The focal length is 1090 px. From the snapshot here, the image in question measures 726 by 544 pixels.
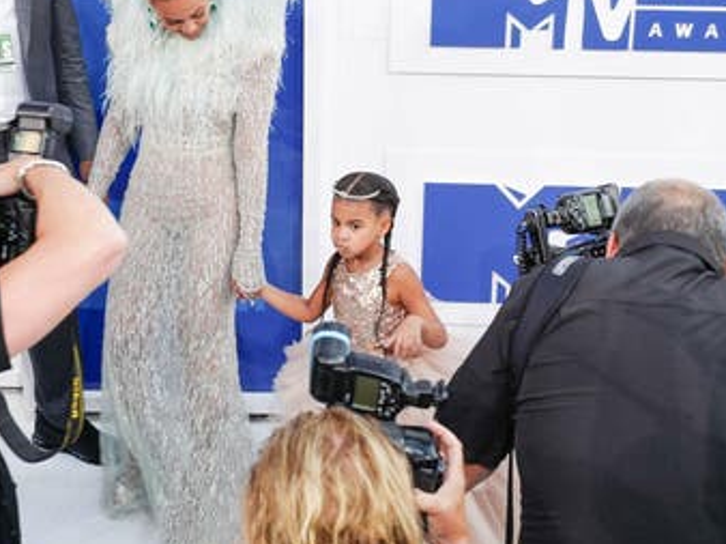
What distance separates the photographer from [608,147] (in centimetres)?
391

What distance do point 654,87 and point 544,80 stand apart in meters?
0.39

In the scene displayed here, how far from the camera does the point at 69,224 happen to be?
1563mm

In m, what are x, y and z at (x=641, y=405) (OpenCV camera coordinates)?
(0.41, 0.19, 1.63)

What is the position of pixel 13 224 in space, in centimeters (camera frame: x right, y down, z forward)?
(-56, -8, 174)

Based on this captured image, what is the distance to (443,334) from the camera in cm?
302

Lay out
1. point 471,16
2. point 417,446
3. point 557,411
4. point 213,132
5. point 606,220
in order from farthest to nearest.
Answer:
point 471,16 > point 213,132 > point 606,220 > point 557,411 > point 417,446

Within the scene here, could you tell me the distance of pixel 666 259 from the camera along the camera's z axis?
1.74 meters

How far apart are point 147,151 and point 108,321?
53 centimetres

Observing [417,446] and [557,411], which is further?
[557,411]

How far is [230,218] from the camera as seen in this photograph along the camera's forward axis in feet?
10.5

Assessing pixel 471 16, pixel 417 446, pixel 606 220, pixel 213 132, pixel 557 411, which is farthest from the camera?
pixel 471 16

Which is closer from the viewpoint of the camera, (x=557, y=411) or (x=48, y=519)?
(x=557, y=411)

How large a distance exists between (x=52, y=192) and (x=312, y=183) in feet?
7.51

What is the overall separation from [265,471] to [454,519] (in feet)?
0.90

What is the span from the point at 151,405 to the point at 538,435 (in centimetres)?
181

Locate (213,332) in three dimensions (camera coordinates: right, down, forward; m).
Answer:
(-0.44, 0.18, 3.23)

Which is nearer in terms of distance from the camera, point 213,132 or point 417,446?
point 417,446

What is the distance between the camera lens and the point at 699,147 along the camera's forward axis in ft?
12.9

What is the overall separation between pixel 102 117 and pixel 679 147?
2.08 metres

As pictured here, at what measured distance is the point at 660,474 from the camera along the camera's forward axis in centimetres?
162

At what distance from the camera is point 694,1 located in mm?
3751

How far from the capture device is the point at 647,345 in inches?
64.9
